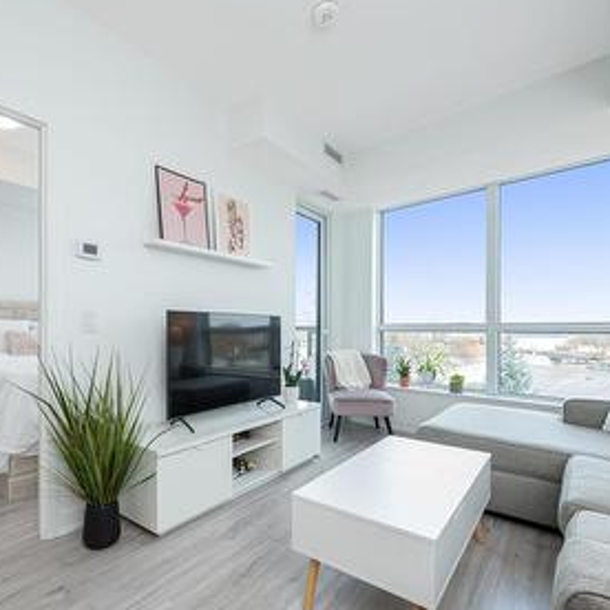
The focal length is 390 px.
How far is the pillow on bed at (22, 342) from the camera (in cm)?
402.3
